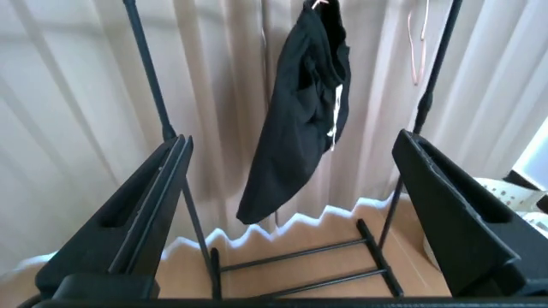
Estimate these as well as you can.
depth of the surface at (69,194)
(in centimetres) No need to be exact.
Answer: 122
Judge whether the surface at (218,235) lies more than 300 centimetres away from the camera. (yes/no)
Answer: no
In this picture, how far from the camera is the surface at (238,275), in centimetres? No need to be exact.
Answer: 131
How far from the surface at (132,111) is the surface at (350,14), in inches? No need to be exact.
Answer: 33
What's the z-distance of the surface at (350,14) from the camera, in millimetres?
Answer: 892
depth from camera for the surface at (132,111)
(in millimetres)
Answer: 1021
